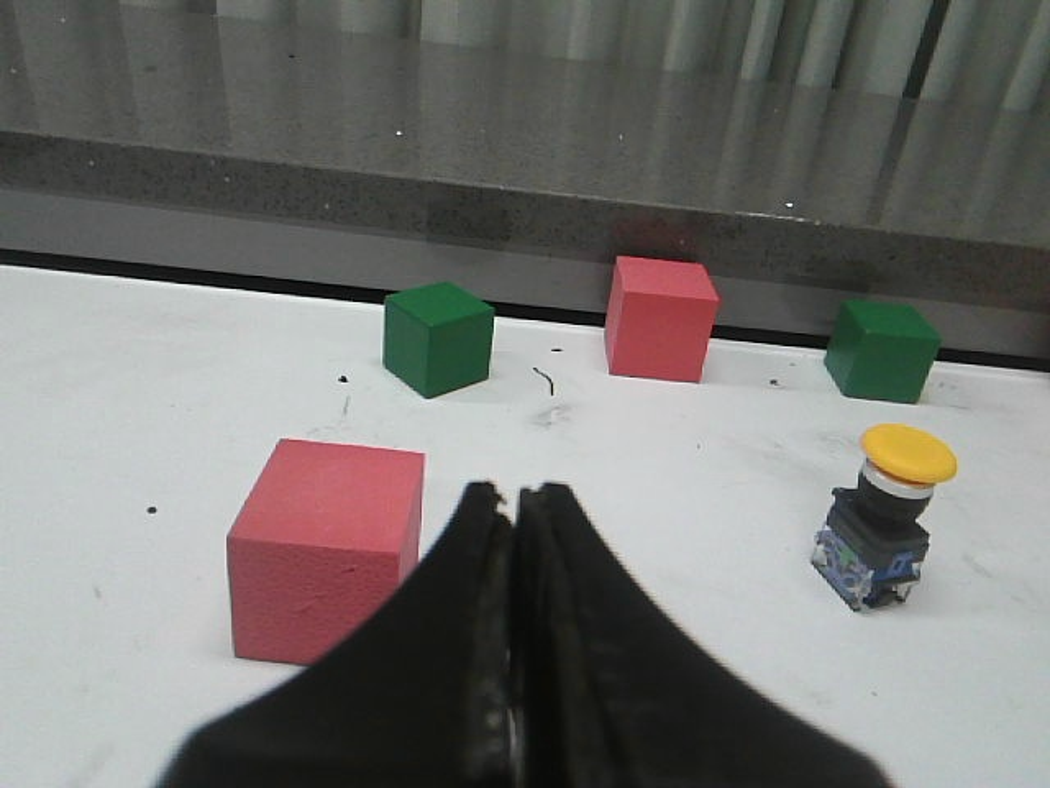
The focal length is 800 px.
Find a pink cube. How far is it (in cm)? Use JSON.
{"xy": [665, 299], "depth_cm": 49.5}
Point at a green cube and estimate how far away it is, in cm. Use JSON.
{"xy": [435, 324], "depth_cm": 45.4}
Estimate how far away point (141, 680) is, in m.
0.287
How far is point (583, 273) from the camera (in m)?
0.568
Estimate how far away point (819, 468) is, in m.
0.453
